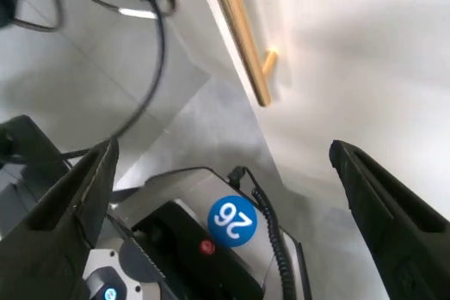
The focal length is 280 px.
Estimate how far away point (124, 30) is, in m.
0.646
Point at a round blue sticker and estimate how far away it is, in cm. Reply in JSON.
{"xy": [232, 215], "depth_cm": 57.5}
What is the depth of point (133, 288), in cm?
35.6
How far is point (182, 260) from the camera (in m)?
0.579
